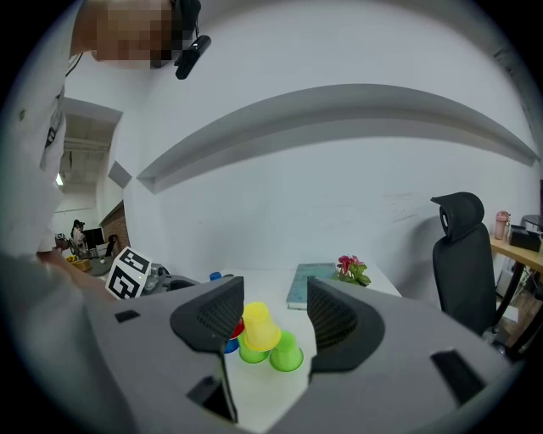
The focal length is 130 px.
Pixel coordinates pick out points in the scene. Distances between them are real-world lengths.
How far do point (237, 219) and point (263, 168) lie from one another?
0.934 feet

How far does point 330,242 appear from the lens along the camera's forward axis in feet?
1.751

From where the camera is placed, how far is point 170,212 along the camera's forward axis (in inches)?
32.01

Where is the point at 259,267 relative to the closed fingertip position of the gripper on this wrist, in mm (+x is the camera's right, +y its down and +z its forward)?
(-75, 222, 541)

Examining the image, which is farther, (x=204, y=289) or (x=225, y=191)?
(x=225, y=191)

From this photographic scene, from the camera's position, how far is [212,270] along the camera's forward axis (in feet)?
2.465

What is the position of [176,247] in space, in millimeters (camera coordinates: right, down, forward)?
(-772, 255, 844)

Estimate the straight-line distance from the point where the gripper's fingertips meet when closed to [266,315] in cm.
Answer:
14.2

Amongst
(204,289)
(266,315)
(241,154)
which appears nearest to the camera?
(204,289)

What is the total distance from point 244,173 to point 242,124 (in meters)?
0.237

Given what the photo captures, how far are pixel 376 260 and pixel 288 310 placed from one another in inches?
17.90

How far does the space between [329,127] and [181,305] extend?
0.670 meters

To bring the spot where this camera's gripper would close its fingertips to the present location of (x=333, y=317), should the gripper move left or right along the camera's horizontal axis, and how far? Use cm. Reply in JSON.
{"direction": "right", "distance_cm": 4.5}

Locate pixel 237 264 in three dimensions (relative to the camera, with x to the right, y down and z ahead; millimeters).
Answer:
(-208, 281, 685)

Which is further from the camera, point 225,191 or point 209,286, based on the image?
point 225,191

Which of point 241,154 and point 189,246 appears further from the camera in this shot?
point 189,246

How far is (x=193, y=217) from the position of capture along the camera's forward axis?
0.740 m

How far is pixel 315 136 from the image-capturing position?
49.7 centimetres

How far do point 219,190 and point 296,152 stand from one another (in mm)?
443

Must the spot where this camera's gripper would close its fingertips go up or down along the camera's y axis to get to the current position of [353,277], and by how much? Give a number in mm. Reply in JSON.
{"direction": "down", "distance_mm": 121}

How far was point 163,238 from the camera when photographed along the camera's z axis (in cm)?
89.0

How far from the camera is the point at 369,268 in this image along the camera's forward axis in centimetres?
46.8

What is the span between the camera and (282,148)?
0.543m

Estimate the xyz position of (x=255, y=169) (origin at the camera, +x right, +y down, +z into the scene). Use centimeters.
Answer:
(-9.0, -22.2, 58.9)

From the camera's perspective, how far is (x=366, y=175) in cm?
45.9

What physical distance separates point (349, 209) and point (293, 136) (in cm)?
40.5

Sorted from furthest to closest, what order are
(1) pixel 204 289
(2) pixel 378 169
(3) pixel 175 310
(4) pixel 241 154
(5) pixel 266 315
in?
(4) pixel 241 154 > (2) pixel 378 169 > (5) pixel 266 315 > (1) pixel 204 289 > (3) pixel 175 310
